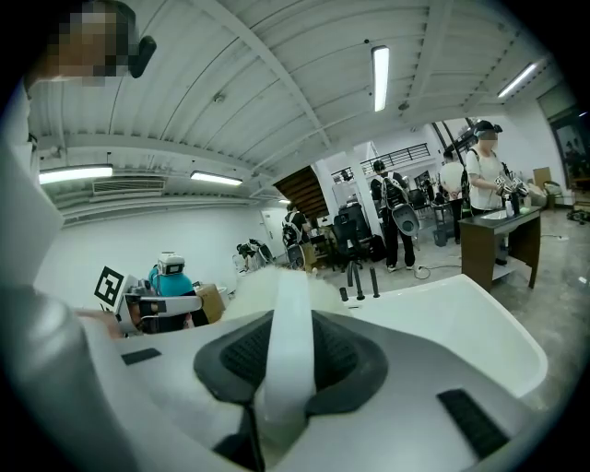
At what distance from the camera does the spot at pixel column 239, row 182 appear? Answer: approx. 2.73 metres
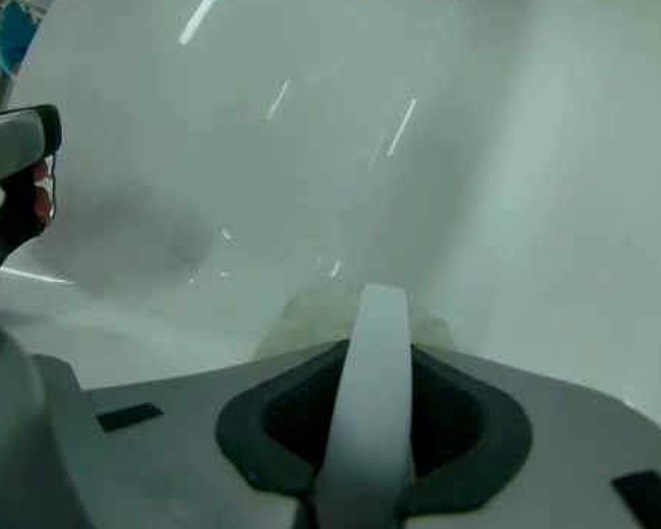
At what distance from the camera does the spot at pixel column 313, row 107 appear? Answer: approx. 0.19 metres
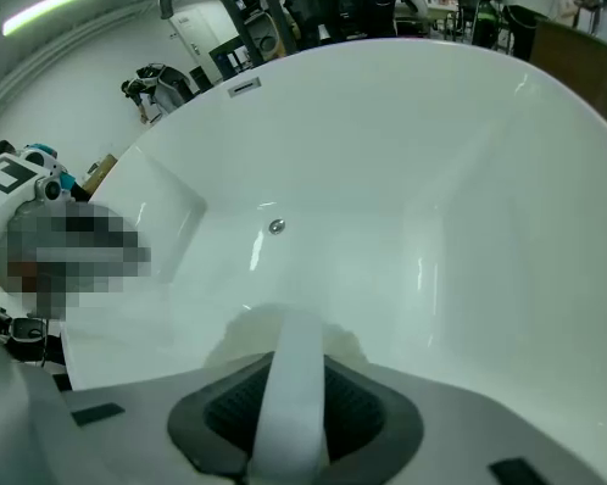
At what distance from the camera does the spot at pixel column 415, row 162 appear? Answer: approx. 0.43 metres
